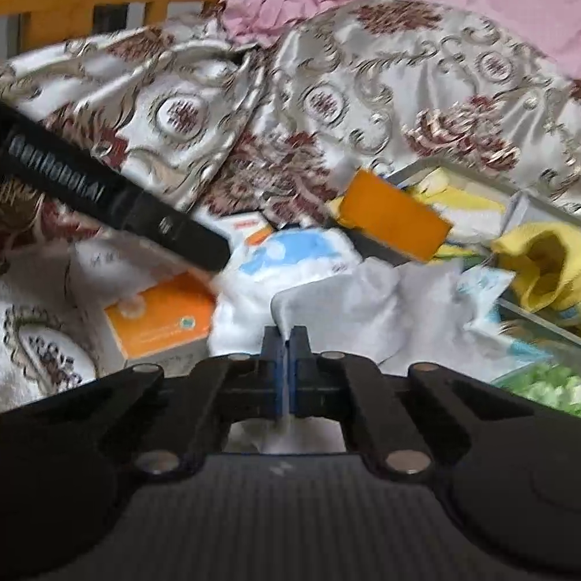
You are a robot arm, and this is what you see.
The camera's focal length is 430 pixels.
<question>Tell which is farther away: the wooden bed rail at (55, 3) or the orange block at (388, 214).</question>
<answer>wooden bed rail</answer>
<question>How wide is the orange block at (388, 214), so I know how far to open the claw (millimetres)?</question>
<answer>42</answer>
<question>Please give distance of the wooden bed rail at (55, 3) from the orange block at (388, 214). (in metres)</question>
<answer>0.546</answer>
